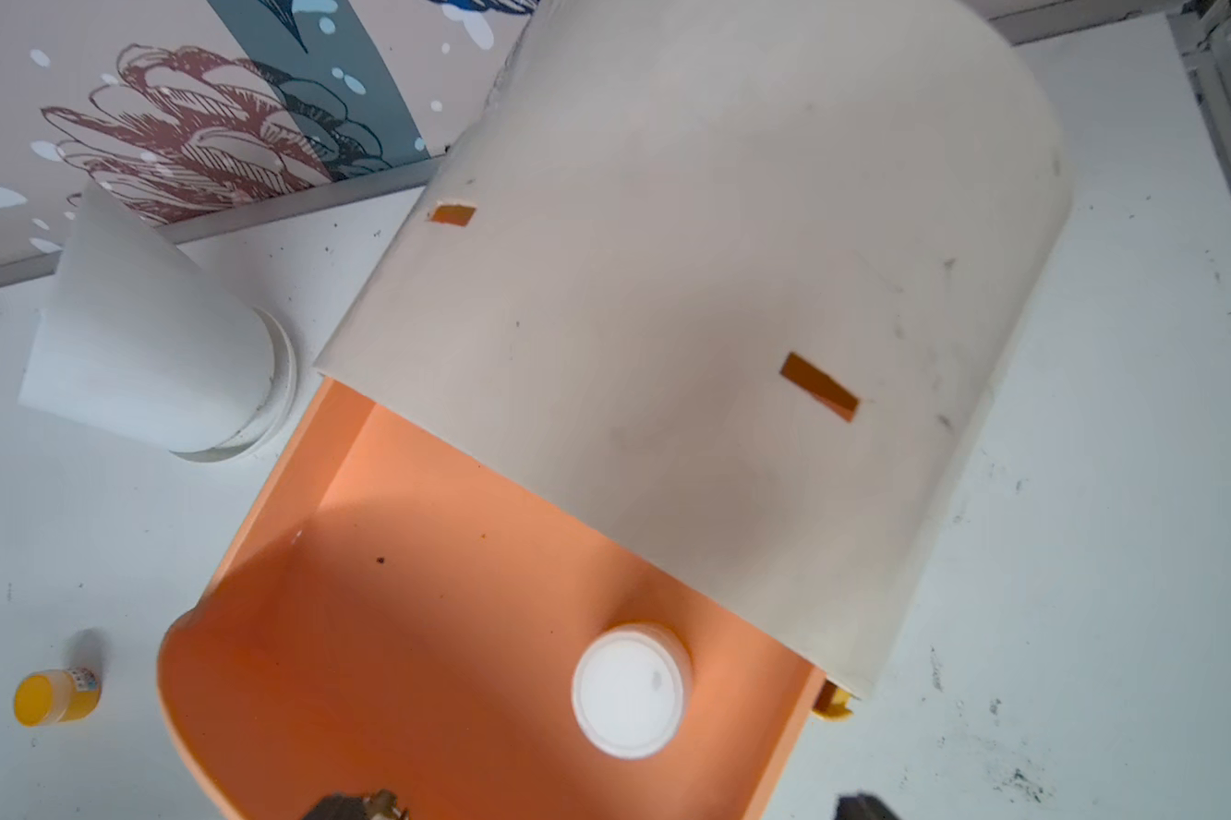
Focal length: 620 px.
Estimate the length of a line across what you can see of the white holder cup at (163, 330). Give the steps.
Physical span ~ 16.2 cm
Opposite edges: (52, 292), (295, 376)
Span in the image = sqrt((295 - 52)**2 + (376 - 292)**2) = 257 px
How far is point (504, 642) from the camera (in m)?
0.22
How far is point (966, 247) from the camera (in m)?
0.17
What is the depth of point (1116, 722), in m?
0.33
